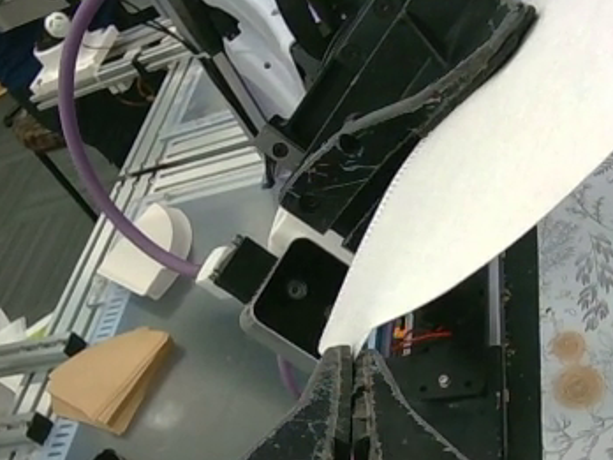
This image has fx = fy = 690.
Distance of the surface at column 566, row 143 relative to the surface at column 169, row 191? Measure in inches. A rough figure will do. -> About 36 in apart.
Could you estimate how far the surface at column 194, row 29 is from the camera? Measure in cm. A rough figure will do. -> 57 cm from the camera.
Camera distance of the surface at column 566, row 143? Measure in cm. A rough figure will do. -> It's 12 cm away.
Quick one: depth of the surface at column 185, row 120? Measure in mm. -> I'd say 1135 mm.
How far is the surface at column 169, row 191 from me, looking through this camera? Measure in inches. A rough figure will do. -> Approximately 40 in.
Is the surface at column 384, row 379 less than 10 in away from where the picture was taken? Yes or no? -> Yes.
